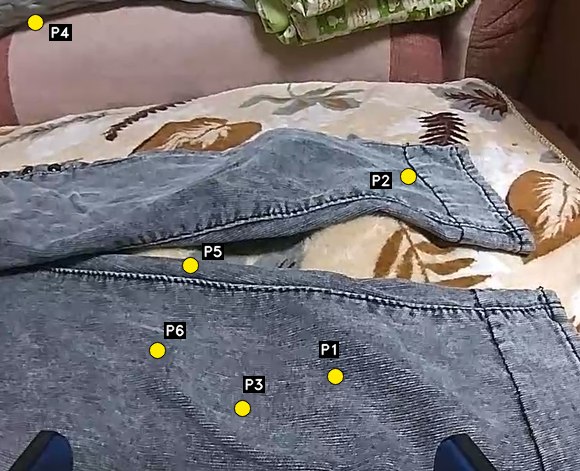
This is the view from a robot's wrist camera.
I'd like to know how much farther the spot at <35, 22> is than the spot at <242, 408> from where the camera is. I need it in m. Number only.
0.419
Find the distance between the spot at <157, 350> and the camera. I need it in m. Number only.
0.212
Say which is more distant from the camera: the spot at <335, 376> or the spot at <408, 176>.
spot at <408, 176>
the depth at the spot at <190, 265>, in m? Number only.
0.263
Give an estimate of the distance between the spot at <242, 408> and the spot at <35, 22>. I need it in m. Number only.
0.751
